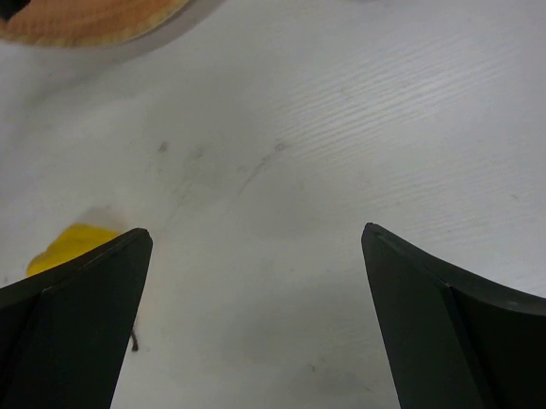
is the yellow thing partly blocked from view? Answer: yes, part of it is hidden.
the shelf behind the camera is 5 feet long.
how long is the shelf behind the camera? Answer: it's 5 feet long.
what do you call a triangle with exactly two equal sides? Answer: an isosceles triangle
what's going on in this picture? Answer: two dark gripper fingers hang over a pale, scuffed surface, with a yellow object partly hidden behind the left one and the edge of a rounded brown item at the top left.
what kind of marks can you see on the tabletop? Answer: dark smudges and faint streaky lines
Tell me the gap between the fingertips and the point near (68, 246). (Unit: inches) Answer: Approximately 8.2 in.
